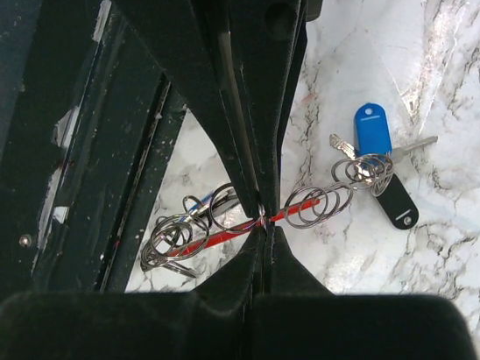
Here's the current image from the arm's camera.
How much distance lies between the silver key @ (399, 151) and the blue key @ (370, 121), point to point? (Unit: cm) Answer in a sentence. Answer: The real-world distance between the silver key @ (399, 151) and the blue key @ (370, 121) is approximately 3.4 cm.
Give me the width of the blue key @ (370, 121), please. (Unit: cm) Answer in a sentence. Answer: The true width of the blue key @ (370, 121) is 2.2 cm.
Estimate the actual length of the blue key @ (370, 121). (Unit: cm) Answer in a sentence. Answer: The estimate for the length of the blue key @ (370, 121) is 3.9 cm.
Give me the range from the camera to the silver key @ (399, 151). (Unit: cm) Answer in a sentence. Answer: The distance from the camera to the silver key @ (399, 151) is 25.9 cm.
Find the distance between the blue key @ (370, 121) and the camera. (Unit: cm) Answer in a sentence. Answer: The camera is separated from the blue key @ (370, 121) by 24.9 cm.
